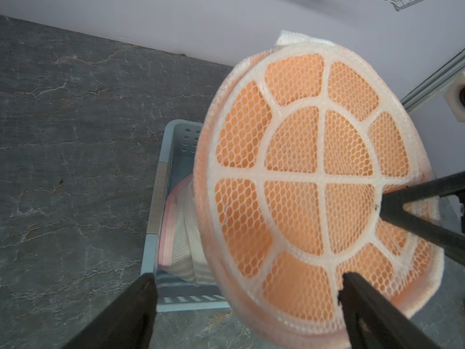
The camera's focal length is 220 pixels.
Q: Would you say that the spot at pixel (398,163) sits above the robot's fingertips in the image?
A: Yes
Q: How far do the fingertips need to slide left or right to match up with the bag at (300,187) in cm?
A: 3.2 centimeters right
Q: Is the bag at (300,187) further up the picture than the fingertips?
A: Yes
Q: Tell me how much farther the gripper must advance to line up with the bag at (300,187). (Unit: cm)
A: 4.8 centimeters
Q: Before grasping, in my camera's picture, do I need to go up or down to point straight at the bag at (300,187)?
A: Up
